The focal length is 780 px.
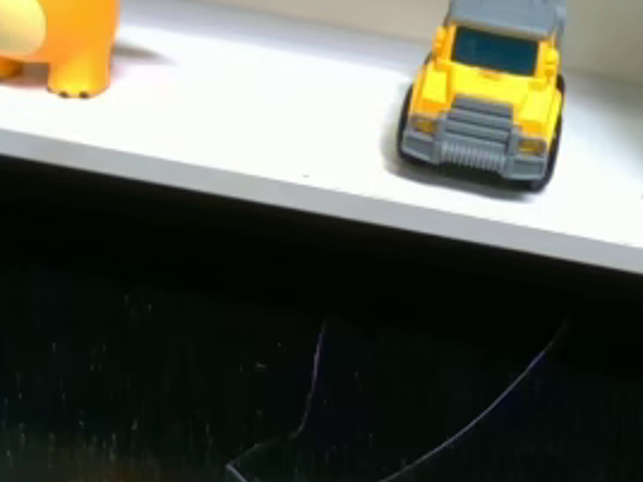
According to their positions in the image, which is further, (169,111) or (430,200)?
(169,111)

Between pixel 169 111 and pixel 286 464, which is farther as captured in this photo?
pixel 169 111

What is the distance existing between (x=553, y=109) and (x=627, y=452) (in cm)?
15.5

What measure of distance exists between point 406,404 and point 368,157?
0.110 metres

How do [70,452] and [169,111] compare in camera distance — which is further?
[169,111]

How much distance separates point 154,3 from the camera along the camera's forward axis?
467mm

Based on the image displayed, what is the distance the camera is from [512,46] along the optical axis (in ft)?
0.937

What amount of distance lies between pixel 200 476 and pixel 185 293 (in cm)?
12.4

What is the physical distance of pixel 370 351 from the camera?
1.226 feet

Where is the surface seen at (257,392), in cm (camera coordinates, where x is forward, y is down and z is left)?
(34.2, 6.6, 2.6)

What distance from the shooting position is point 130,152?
0.311m

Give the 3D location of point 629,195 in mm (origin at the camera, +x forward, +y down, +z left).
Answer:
(315, -19, -130)

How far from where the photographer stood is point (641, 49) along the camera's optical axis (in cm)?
42.9

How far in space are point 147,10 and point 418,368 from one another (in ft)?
0.814

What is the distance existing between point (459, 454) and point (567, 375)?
85mm

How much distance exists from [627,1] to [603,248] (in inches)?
7.87

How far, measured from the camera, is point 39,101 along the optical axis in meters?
0.341

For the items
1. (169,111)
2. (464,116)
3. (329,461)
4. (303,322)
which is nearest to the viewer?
(464,116)

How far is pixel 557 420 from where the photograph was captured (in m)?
0.338

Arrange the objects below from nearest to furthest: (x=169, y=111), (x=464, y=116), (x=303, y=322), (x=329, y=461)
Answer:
(x=464, y=116)
(x=329, y=461)
(x=169, y=111)
(x=303, y=322)

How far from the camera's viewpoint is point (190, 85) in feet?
1.214

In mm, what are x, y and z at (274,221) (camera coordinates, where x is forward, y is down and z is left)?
(471, -10, 25)

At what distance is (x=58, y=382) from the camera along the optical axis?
0.341m
